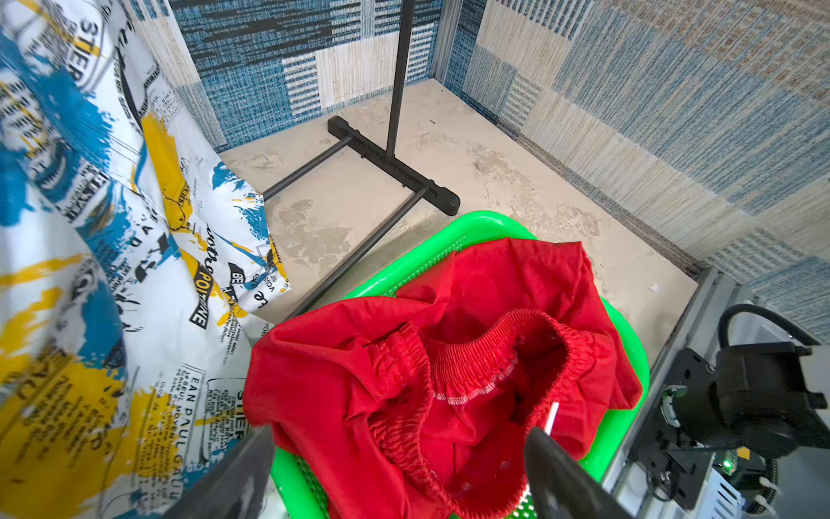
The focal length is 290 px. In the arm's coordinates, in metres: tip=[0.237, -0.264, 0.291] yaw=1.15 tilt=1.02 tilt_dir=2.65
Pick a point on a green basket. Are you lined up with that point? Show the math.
Green basket: pixel (482, 225)
Going straight down, the gripper lands at: (376, 433)
Error right in the image ≈ 0.146 m
Error up in the image ≈ 0.244 m
Image right, in the arm's axes = (cos(yaw), sin(yaw)) = (cos(1.15), sin(1.15)) = (0.408, 0.913)
Image up, in the arm's axes = (-sin(yaw), cos(yaw)) = (-0.913, 0.408)
Move = error right · image right + error up · image up = 0.146 · (0.408, 0.913) + 0.244 · (-0.913, 0.408) = (-0.163, 0.233) m
New position = tip + move = (0.237, -0.264) + (-0.163, 0.233) = (0.074, -0.031) m
Distance to move = √((-0.163)² + 0.233²) = 0.284 m
Lined up (within 0.02 m)? 0.284 ≥ 0.02, so no
